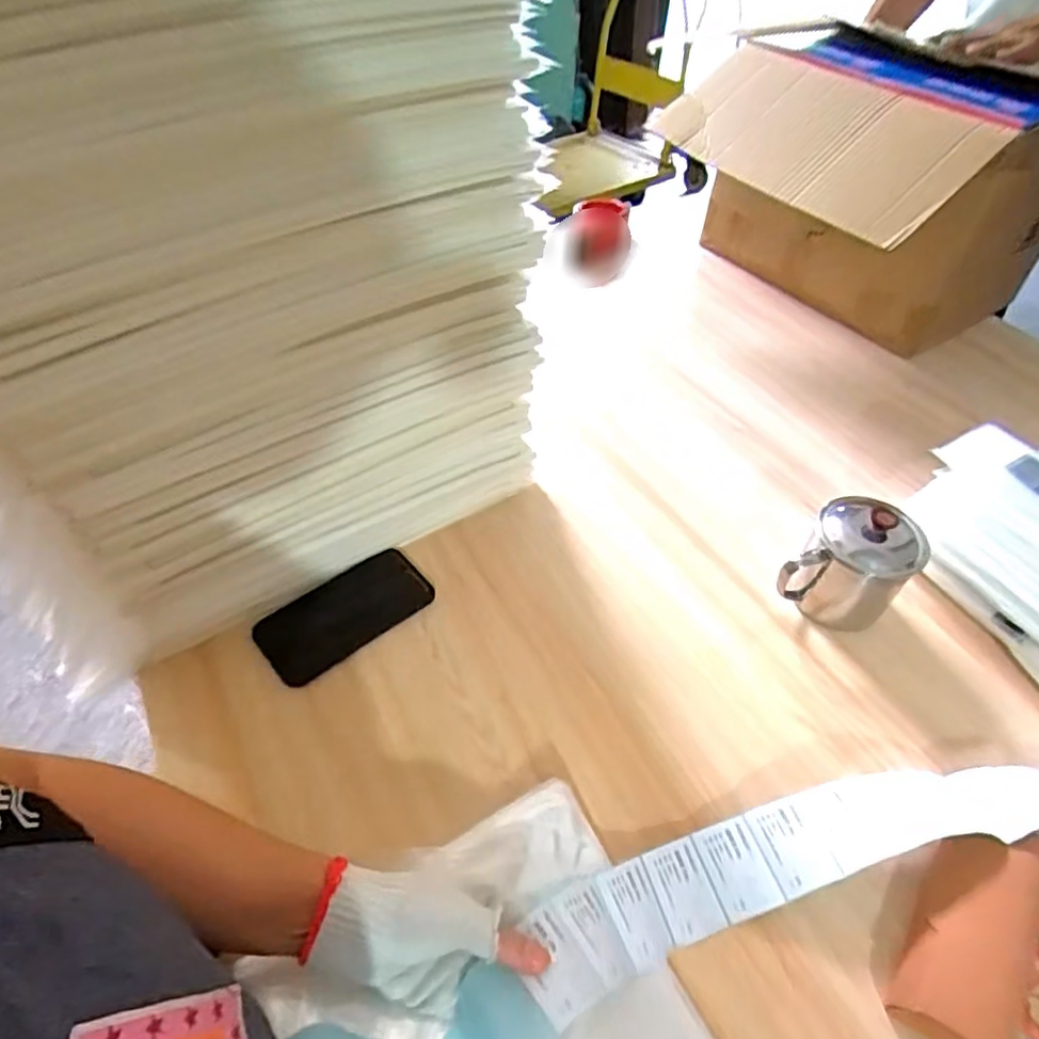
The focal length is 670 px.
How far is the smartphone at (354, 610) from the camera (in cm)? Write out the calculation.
Opposite edges: (268, 662), (415, 566)
Physical span parallel to the image plane: about 15.9 cm
Apparent span = sqrt((415 - 268)^2 + (662 - 566)^2) = 176 px
Distance from the camera = focal length * physical span / apparent span = 670 * 15.9 / 176 = 60.5 cm
